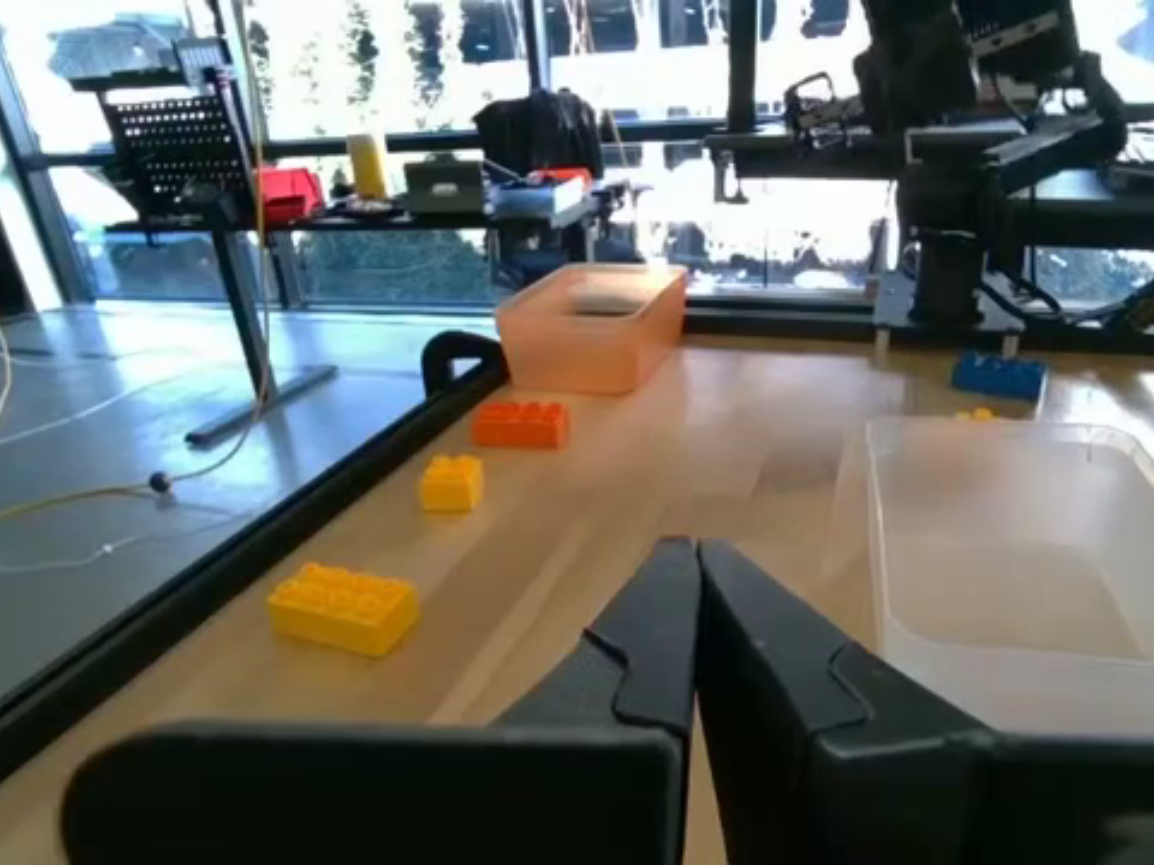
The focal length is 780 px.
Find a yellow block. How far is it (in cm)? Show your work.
Location: (340, 609)
Edge pixels: (271, 594), (412, 624)
Size in pixels = sqrt((412 - 271)**2 + (624 - 594)**2) = 144 px
Real size ~ 7.1 cm
Distance from the camera = focal length * real size / size in pixels = 780 * 7.1 / 144 = 38.5 cm
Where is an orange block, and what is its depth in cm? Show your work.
Location: (510, 424)
Edge pixels: (474, 425), (568, 425)
Size in pixels = 568 - 474 = 94 px
Real size ~ 7.0 cm
Distance from the camera = focal length * real size / size in pixels = 780 * 7.0 / 94 = 58.1 cm
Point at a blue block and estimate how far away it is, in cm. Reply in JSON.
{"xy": [991, 376], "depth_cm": 61.0}
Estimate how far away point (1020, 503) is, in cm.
41.2
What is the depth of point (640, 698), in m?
0.06
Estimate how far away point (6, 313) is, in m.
3.63
